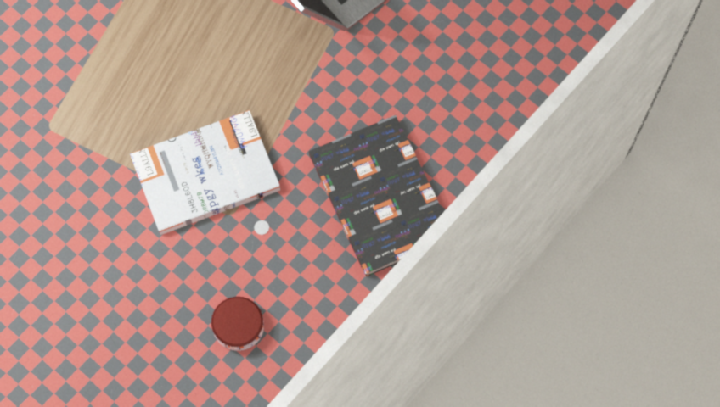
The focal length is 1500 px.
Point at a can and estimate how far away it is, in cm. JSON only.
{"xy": [238, 323], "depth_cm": 244.0}
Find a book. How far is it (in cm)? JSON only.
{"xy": [377, 192], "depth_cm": 252.7}
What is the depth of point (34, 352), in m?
2.462
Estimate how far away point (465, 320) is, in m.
3.029
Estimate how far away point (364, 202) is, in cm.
252.1
